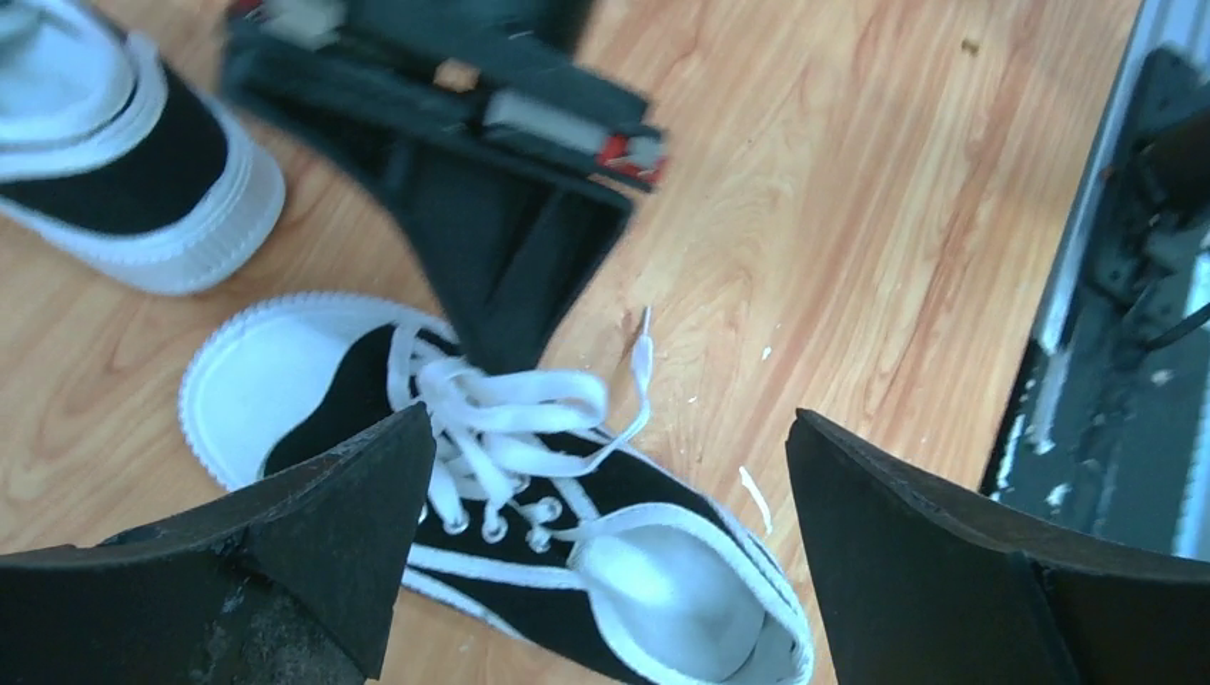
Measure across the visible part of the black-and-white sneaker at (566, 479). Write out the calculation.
True size ≈ 21.7 cm
Opposite edges: (216, 331), (779, 569)
Size in the image = √((779 - 216)² + (569 - 331)²) = 611 px
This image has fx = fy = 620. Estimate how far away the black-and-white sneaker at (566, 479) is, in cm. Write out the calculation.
Depth = focal length · true size / size in the image = 620 · 21.7 / 611 = 22.0 cm
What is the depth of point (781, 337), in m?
0.31
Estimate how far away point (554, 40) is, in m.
0.14
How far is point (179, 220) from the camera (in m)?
0.21
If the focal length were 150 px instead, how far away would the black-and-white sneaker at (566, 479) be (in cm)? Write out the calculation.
Depth = focal length · true size / size in the image = 150 · 21.7 / 611 = 5.3 cm
